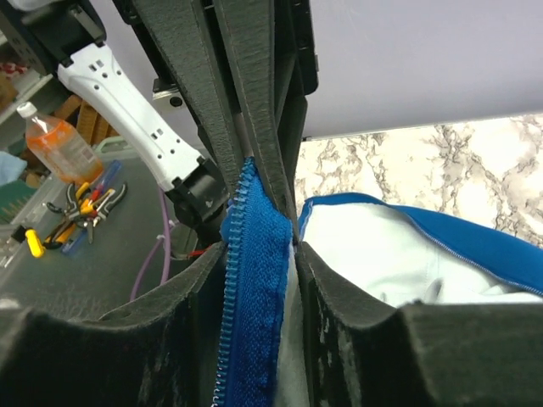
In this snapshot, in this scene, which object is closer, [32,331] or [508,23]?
[32,331]

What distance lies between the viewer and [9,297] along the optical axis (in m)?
0.600

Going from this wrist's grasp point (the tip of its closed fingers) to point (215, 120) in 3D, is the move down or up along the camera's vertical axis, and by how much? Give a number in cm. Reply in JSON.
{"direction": "up", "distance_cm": 4.6}

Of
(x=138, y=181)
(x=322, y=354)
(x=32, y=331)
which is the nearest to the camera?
(x=32, y=331)

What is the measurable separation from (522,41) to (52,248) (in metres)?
0.929

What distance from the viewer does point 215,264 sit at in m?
0.118

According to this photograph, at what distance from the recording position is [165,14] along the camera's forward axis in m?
0.098

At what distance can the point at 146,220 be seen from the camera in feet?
2.109

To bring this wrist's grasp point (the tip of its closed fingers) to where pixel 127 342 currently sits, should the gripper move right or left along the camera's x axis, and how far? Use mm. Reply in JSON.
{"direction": "left", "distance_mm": 17}

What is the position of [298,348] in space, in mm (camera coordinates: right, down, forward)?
(9, 51, 118)

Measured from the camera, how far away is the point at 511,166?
516 mm

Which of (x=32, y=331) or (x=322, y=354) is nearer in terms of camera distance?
(x=32, y=331)

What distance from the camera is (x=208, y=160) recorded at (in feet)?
1.527

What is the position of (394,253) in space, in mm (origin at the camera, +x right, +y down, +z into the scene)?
(165, 65, 452)

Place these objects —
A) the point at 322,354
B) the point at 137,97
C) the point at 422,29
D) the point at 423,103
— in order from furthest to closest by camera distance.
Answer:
the point at 423,103 → the point at 422,29 → the point at 137,97 → the point at 322,354

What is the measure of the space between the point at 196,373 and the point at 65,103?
8.103ft

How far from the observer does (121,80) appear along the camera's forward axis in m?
0.412

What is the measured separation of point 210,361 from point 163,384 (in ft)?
0.148

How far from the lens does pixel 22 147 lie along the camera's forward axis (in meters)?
2.011

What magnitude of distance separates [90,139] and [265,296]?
2.264 metres

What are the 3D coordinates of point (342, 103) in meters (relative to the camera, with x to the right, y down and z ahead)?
(0.137, -0.205, 0.667)

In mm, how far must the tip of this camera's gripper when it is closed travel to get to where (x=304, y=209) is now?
410

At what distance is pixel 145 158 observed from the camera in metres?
0.436

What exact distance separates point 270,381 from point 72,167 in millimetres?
774

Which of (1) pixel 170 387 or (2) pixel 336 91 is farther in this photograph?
(2) pixel 336 91

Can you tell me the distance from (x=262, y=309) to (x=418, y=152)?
56.5 centimetres

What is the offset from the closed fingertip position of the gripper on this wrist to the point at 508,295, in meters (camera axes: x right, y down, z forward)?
(0.266, 0.080, 0.215)
